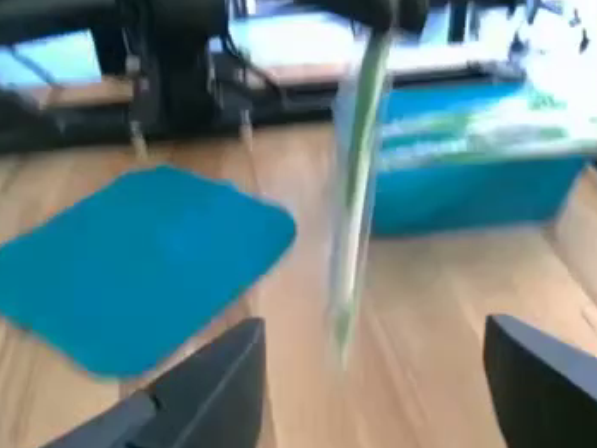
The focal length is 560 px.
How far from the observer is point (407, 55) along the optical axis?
0.705m

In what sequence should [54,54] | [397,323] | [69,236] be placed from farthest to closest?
[54,54]
[69,236]
[397,323]

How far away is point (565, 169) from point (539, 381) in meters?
0.362

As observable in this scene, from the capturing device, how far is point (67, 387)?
33.4 centimetres

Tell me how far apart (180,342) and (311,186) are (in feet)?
0.644

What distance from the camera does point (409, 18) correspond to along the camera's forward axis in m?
0.177

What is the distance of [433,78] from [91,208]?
0.400m

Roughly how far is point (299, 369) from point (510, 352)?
25.5 centimetres

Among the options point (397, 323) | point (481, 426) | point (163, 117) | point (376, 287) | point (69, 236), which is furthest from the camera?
point (163, 117)

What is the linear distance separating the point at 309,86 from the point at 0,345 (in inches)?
16.07

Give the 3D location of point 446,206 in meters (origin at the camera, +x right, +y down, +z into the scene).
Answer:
(0.112, -0.013, 0.414)

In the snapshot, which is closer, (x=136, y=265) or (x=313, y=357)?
(x=313, y=357)

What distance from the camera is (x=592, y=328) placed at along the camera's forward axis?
34.5cm

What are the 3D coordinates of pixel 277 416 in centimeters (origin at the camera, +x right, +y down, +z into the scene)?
(-1.2, 10.7, 30.9)

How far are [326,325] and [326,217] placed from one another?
0.119 metres

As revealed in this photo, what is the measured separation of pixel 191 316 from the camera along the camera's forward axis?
37.4 cm

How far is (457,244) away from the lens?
0.421 meters

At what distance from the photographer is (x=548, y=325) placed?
1.148 feet

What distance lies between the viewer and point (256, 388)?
0.095 metres

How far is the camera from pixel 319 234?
1.443ft

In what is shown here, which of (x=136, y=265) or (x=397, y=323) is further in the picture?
(x=136, y=265)

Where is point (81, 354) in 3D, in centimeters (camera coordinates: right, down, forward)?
(-13.5, 8.2, 35.3)

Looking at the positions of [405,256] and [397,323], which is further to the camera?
[405,256]
